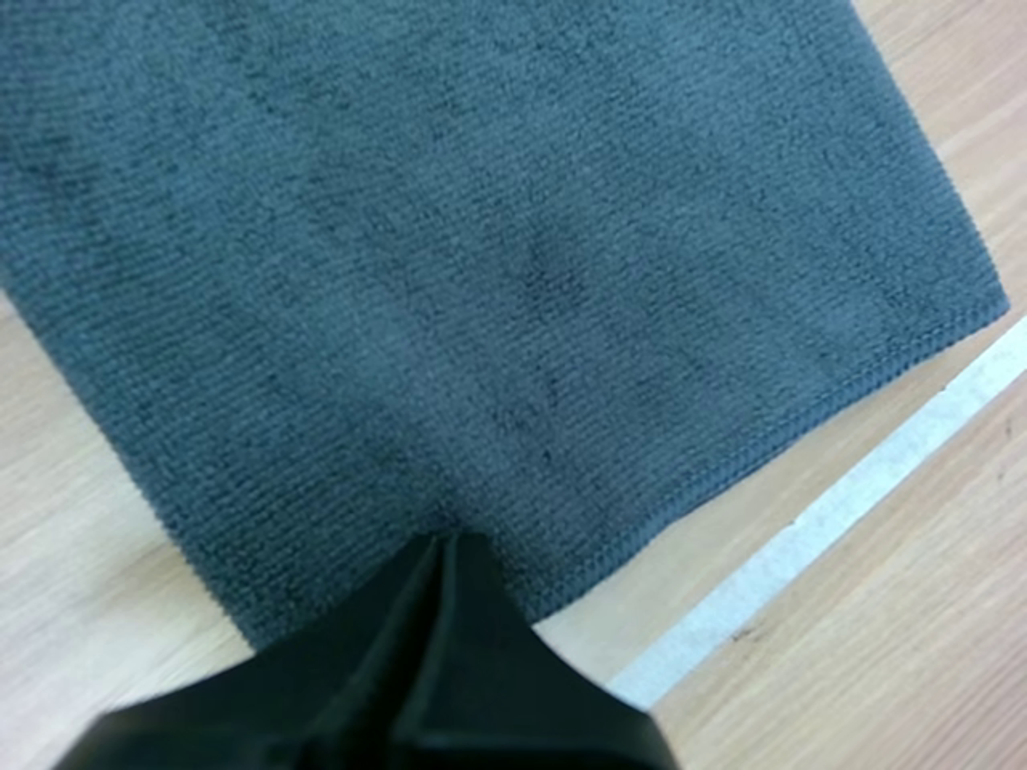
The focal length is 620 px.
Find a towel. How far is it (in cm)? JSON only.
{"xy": [483, 241], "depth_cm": 12.7}
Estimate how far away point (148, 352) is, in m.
0.114
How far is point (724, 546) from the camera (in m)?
0.154
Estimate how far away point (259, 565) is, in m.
0.114
